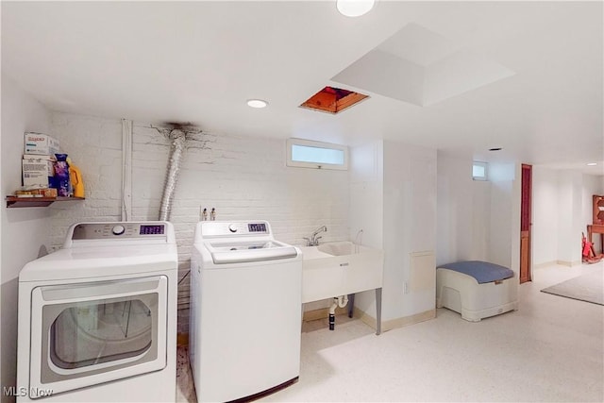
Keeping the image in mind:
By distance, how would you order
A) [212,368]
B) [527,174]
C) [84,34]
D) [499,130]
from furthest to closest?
1. [527,174]
2. [499,130]
3. [212,368]
4. [84,34]

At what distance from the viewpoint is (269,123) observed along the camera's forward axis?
2348mm

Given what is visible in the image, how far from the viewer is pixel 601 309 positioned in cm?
351

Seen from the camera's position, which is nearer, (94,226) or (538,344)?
(94,226)

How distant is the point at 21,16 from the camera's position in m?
1.02

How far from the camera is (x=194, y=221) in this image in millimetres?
2568

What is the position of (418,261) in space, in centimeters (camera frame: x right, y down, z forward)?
(136, 70, 314)

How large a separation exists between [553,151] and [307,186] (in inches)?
126

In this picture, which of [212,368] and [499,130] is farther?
[499,130]

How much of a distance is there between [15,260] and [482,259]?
216 inches

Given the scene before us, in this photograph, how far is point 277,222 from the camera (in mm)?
2971

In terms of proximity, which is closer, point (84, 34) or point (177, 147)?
point (84, 34)

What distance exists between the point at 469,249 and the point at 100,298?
182 inches

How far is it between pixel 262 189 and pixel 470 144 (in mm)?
2384

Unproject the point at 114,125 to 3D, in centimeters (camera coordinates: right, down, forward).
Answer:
(-158, -64, 227)

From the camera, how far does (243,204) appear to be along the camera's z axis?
9.14ft

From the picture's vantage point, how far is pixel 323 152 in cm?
326

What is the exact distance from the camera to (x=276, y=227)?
2.96 meters

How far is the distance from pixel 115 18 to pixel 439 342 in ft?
11.1

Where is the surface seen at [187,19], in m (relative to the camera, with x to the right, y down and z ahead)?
(-0.44, -0.70, 1.03)

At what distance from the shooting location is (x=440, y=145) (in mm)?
3117

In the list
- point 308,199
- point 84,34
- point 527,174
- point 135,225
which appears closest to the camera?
point 84,34

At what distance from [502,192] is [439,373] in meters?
3.43
